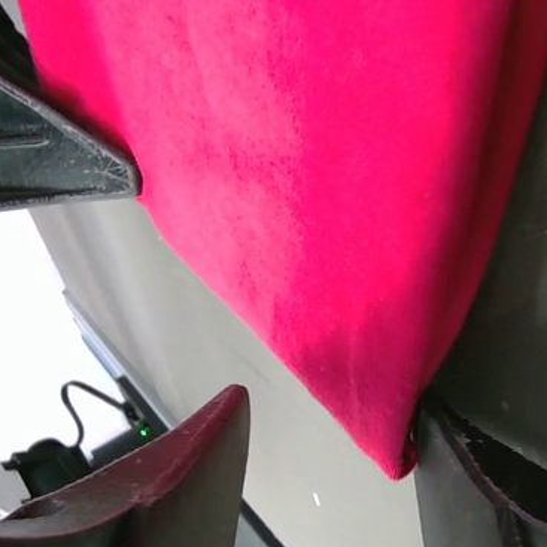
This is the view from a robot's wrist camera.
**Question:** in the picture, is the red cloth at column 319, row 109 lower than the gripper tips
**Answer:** No.

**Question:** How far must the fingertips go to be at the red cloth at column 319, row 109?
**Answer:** Around 0.072 m, I'd say.

